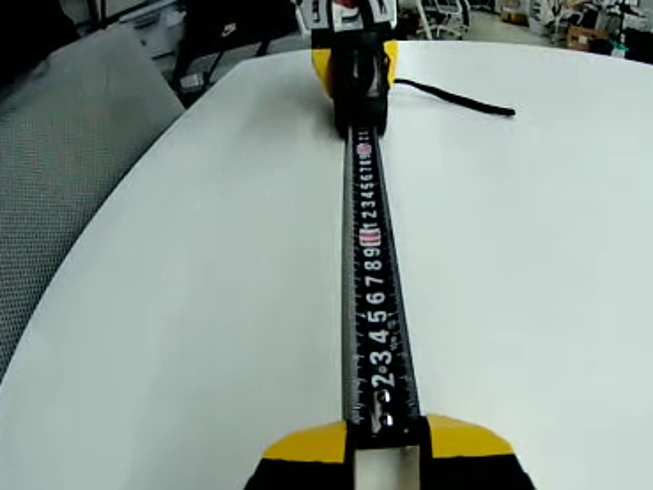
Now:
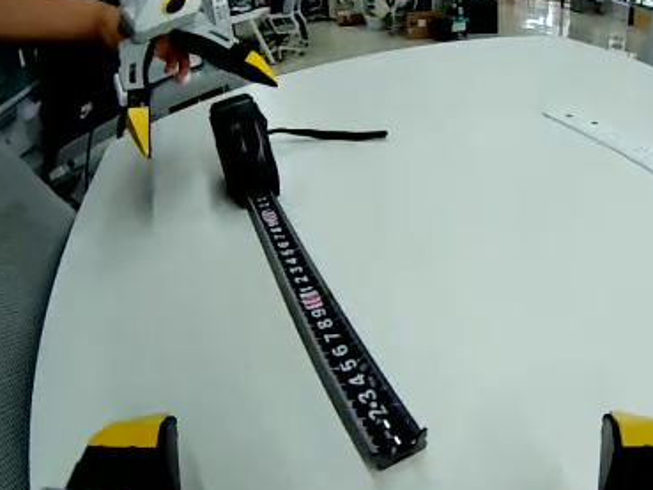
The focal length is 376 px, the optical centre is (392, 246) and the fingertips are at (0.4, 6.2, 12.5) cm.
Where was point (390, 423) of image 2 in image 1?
[390, 397]
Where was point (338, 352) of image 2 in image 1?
[373, 299]
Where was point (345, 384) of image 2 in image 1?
[363, 336]
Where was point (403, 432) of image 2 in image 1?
[399, 413]
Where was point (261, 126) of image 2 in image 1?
[380, 61]
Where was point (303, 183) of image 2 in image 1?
[413, 135]
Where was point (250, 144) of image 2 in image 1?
[364, 73]
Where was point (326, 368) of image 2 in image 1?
[351, 313]
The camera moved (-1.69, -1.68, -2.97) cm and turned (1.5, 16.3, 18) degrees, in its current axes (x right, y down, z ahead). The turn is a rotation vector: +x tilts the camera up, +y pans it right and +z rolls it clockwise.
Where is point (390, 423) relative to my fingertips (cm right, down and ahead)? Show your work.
Same point in image 1: (390, 397)
Lens distortion: noticeable, but triangulation still works here
With the camera's turn undone = (390, 397) rotated by (-1.5, -16.3, -18) degrees = (332, 422)
Parallax in x = 332 - 390 = -58 px
Pixels from centre = 332 - 392 = -60 px
Depth = (focal length * move right - pixels from centre * move ahead) / parallax = (376 * (-1.69) - (-60) * (-2.97)) / (-58) = (-635.44 - 178.2) / (-58) = -813.64 / (-58) = 14.0 cm
Right of the camera: about -0.1 cm
Down from the camera: about 7.2 cm
Offset = (right, down, depth) - fingertips = (-0.1, 7.2, 14.0) - (0.4, 6.2, 12.5) = (-0.5, 1.0, 1.5) cm
Would the fingertips close on that exact spot? maybe
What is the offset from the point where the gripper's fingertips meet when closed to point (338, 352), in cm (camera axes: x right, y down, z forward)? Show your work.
Same point in image 1: (373, 299)
Lens distortion: small
With the camera's turn undone = (373, 299) rotated by (-1.5, -16.3, -18) degrees = (283, 333)
Parallax in x = 283 - 338 = -55 px
Pixels from centre = 283 - 392 = -109 px
Depth = (focal length * move right - pixels from centre * move ahead) / parallax = (376 * (-1.69) - (-109) * (-2.97)) / (-55) = (-635.44 - 323.73) / (-55) = -959.17 / (-55) = 17.4 cm
Right of the camera: about -2.6 cm
Down from the camera: about 5.1 cm
Offset = (right, down, depth) - fingertips = (-2.6, 5.1, 17.4) - (0.4, 6.2, 12.5) = (-3.0, -1.1, 4.9) cm
Would the fingertips close on that exact spot? no
